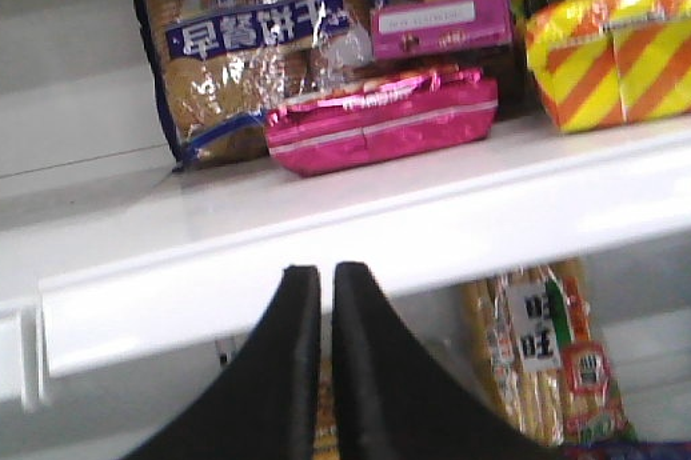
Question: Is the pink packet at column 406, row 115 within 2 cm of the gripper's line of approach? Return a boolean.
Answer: false

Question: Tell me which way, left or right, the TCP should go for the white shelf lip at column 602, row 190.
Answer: right

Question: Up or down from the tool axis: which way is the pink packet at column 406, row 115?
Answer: down

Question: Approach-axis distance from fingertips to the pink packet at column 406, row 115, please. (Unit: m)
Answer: 0.226

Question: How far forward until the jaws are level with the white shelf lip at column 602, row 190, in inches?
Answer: 5.0

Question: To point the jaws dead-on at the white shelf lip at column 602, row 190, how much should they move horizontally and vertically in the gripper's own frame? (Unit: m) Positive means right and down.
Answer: (0.107, 0.033)

